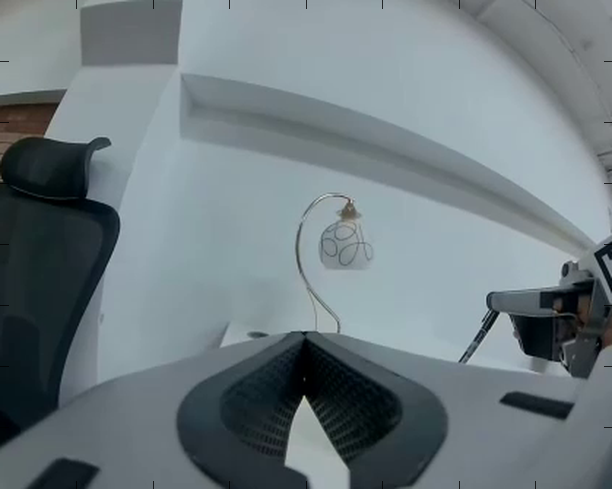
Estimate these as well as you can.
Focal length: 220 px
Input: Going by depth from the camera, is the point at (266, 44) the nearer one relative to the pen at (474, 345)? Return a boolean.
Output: false
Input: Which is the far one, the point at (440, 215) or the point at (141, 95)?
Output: point at (440, 215)
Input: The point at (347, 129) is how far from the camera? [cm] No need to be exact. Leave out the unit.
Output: 74
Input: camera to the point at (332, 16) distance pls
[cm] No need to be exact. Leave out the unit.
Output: 65
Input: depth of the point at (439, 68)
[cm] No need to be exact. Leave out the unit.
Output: 76
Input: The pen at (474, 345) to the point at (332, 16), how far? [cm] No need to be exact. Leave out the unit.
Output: 118
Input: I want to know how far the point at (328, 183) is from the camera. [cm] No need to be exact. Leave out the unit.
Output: 77
